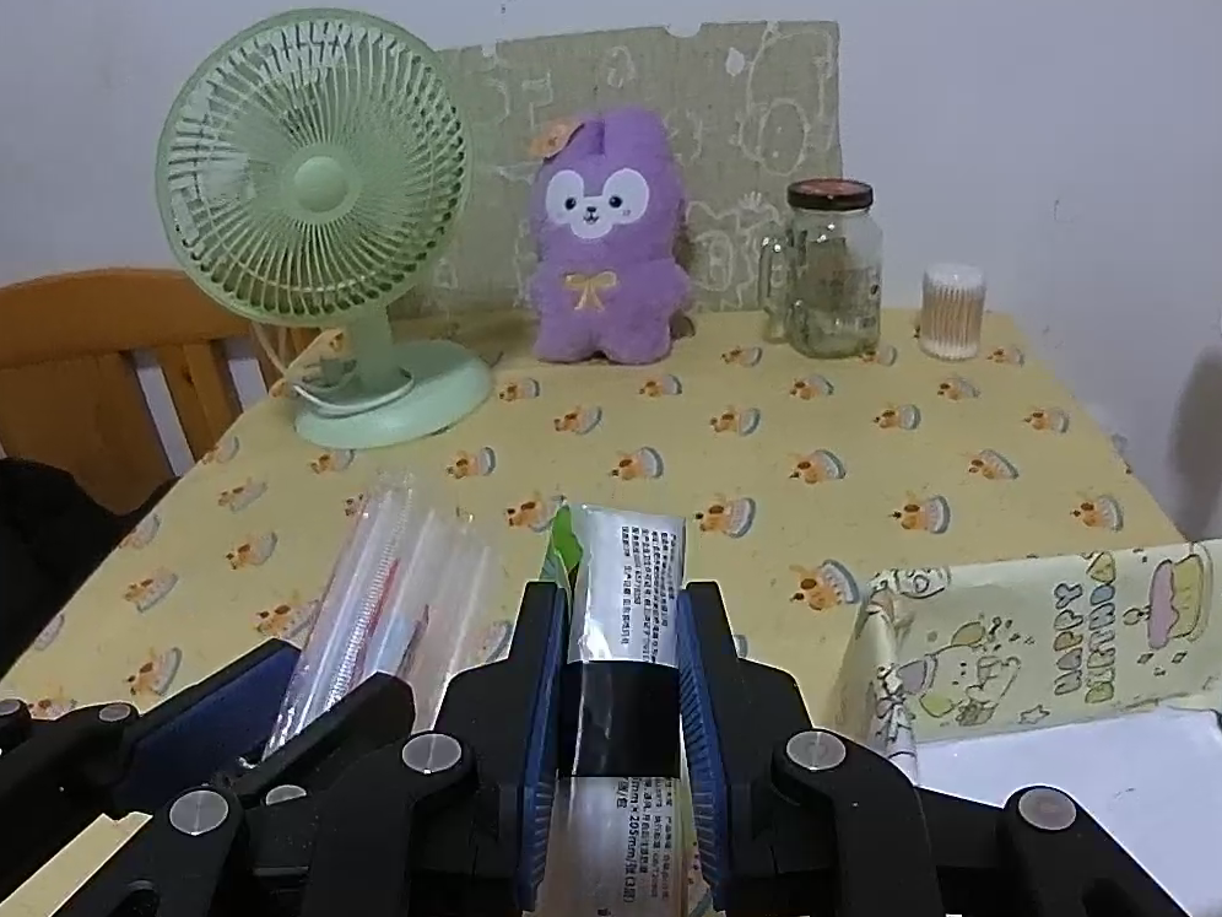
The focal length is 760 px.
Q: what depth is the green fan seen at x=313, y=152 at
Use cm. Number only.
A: 41.9
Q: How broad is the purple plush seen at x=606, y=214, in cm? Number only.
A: 11.9
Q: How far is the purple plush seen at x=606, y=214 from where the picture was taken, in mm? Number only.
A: 609
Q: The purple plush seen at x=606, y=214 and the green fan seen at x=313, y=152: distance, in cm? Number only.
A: 26.0
